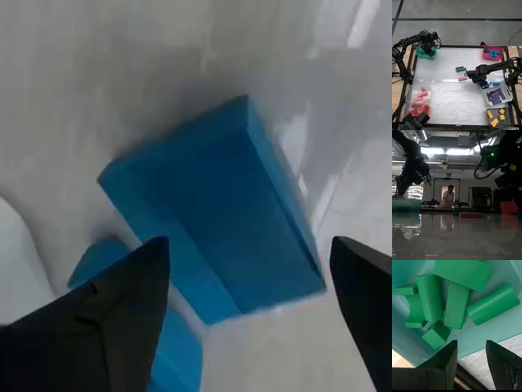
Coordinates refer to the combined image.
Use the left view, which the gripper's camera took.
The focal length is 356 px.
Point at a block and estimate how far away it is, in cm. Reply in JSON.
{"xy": [212, 212], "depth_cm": 10.8}
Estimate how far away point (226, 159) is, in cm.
9.8
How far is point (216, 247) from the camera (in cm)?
11.5
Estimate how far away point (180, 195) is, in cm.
10.6
